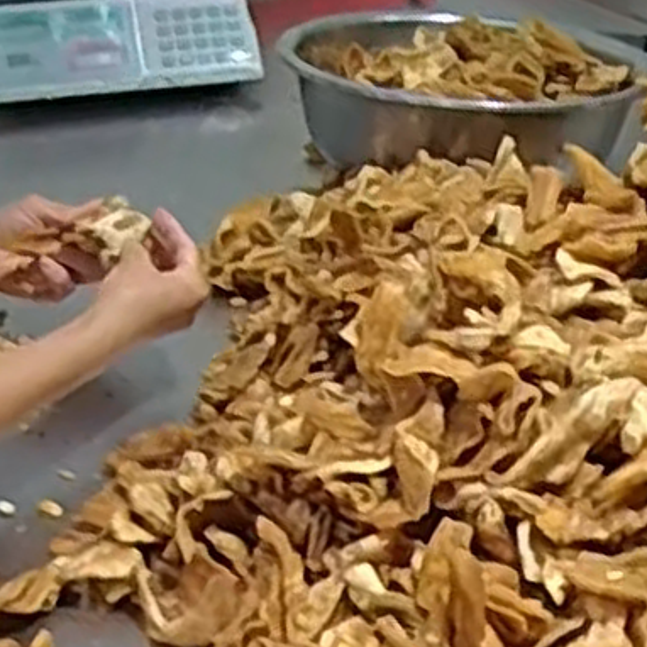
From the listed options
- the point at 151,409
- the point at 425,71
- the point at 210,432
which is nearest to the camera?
the point at 210,432

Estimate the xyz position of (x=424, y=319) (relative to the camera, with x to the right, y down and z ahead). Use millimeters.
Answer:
(56, -2, 664)

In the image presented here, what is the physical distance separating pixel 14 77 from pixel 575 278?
32.04 inches

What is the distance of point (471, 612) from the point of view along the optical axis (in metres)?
0.528

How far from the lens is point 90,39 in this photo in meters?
1.314

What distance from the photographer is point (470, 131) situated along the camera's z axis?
3.364 ft

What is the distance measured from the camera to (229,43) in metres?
1.368

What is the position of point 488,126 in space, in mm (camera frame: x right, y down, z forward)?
(142, -170, 1024)

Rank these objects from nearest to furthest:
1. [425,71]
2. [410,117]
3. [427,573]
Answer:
[427,573] → [410,117] → [425,71]

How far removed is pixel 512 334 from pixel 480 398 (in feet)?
0.125

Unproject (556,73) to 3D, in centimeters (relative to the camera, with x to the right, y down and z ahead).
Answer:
(22.0, -23.6, 112.6)

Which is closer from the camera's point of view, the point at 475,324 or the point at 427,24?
the point at 475,324

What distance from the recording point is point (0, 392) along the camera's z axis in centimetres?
67.1

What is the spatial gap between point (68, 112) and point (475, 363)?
84.3cm

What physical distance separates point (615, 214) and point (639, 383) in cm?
13.8

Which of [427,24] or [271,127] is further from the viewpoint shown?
[271,127]

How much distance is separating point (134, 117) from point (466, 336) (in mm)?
816

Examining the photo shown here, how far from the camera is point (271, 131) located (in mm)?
1354

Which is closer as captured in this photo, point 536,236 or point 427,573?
point 427,573

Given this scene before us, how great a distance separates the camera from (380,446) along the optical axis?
622 millimetres

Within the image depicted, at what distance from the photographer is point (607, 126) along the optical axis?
41.34 inches

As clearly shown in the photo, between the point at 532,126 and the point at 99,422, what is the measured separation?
0.467m

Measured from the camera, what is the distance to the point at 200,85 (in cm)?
136.4
